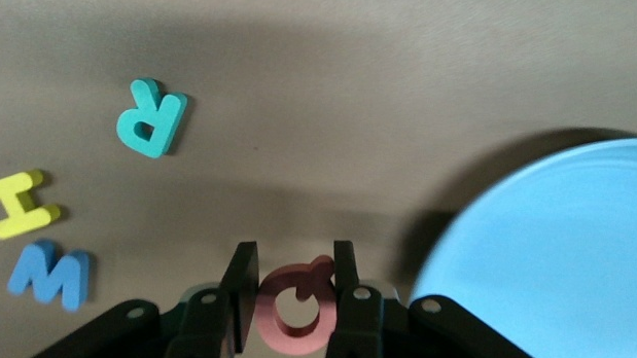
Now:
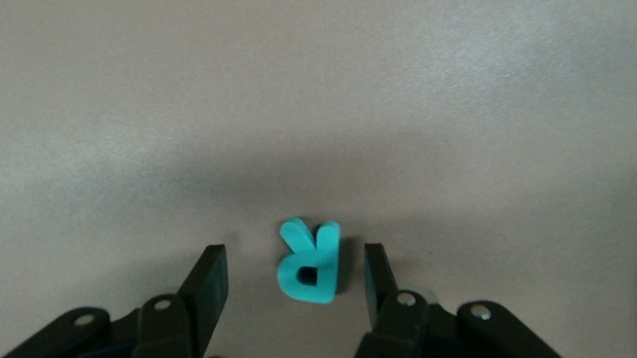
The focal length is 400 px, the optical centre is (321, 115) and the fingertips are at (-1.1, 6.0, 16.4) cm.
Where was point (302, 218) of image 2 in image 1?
[155, 81]
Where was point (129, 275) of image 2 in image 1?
out of view
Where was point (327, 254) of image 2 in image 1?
[166, 119]
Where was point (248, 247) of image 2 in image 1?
[100, 89]
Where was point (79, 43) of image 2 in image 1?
out of view
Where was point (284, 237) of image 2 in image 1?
[133, 91]
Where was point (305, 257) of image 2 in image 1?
[146, 115]
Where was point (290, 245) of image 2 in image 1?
[136, 100]
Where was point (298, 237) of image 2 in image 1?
[145, 96]
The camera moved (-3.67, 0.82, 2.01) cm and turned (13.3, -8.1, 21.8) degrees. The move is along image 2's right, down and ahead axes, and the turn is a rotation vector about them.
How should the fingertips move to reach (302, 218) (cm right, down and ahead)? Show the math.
In image 1: (155, 81)
Lens distortion: small
Without the rotation = (155, 81) rotated by (-13.3, 8.1, -21.8) degrees = (230, 224)
Shift in x = 230 − 302 = -72 px
Pixels from centre = 230 − 321 = -91 px
Depth = (focal length × move right − pixels from centre × move ahead) ÷ shift = (400 × (-3.67) − (-91) × 2.01) ÷ (-72) = (-1468 − (-182.91)) ÷ (-72) = -1285.09 ÷ (-72) = 17.8 cm
Right of the camera = (x − centre x) × depth ÷ focal length = (302 − 321) × 17.8 ÷ 400 = -0.8 cm
Down from the camera = (y − centre y) × depth ÷ focal length = (218 − 115) × 17.8 ÷ 400 = 4.6 cm
From the fingertips = (right, down, depth) − fingertips = (-0.8, 4.6, 17.8) − (-1.1, 6.0, 16.4) = (0.3, -1.4, 1.4) cm
Between the fingers? no
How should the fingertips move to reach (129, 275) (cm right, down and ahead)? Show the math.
In image 1: out of view, so can't triangulate
Estimated depth ≈ 19.1 cm
Right of the camera = (x − centre x) × depth ÷ focal length = (129 − 321) × 19.1 ÷ 400 = -9.2 cm
Down from the camera = (y − centre y) × depth ÷ focal length = (275 − 115) × 19.1 ÷ 400 = 7.6 cm
From the fingertips = (right, down, depth) − fingertips = (-9.2, 7.6, 19.1) − (-1.1, 6.0, 16.4) = (-8.1, 1.6, 2.7) cm
Between the fingers? no
